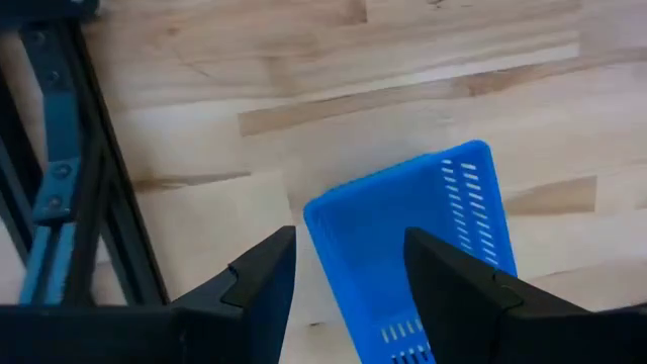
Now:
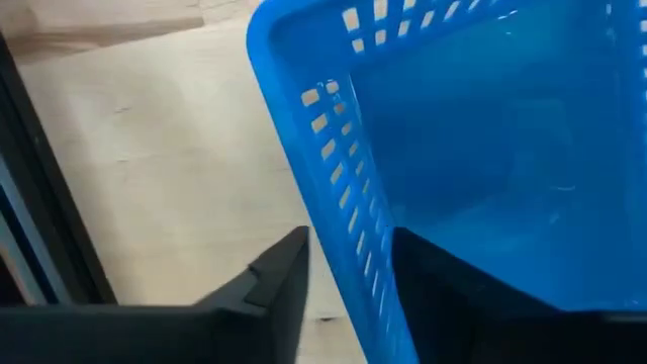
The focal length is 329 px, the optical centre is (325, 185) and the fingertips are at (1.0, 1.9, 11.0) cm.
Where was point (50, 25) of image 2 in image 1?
[161, 175]
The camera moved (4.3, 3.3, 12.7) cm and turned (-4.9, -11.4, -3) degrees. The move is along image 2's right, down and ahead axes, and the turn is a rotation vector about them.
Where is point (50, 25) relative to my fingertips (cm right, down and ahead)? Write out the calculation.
Same point in image 1: (161, 175)
Lens distortion: small
Without the rotation = (161, 175) rotated by (4.9, 11.4, 3) degrees = (237, 142)
Shift in x = 237 − 50 = 187 px
Pixels from centre = 237 − 325 = -88 px
Depth = (focal length × move right − pixels from centre × move ahead) ÷ shift = (329 × 4.3 − (-88) × 12.7) ÷ 187 = (1414.7 − (-1117.6)) ÷ 187 = 2532.3 ÷ 187 = 13.5 cm
Right of the camera ≈ -11.5 cm
Down from the camera ≈ -6.6 cm
From the fingertips = (right, down, depth) − fingertips = (-11.5, -6.6, 13.5) − (1.0, 1.9, 11.0) = (-12.5, -8.5, 2.5) cm
Between the fingers? no
